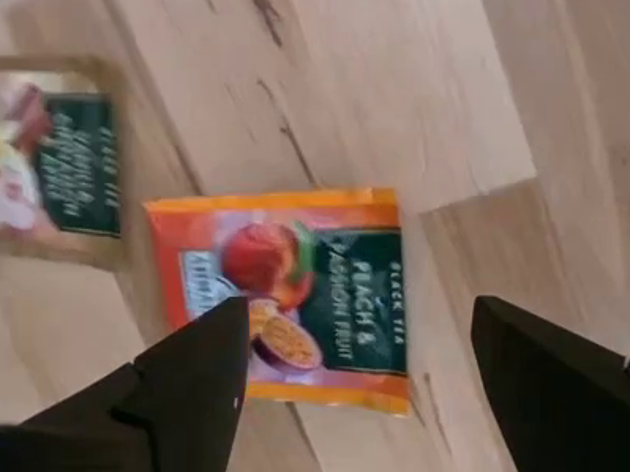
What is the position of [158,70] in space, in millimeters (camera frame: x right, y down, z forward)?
(-45, -48, 146)

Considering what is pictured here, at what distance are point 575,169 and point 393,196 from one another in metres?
0.044

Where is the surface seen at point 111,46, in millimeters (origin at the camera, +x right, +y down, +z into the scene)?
(-59, -55, 149)

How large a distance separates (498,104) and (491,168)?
0.051 ft

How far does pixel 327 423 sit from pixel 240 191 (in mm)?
75

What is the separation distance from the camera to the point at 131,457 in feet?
0.178

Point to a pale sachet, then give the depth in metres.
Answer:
(29,157), 0.161 metres

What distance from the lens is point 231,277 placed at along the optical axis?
0.486ft

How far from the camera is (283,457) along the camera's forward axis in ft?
0.539

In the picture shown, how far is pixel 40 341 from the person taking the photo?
182 mm

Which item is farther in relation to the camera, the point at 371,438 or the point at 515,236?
the point at 371,438

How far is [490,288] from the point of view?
0.440 feet

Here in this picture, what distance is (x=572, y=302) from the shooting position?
0.129 metres

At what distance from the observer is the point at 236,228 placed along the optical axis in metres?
0.146

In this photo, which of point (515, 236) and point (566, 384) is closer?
point (566, 384)

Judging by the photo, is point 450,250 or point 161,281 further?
point 161,281

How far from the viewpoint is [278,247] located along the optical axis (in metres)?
0.143
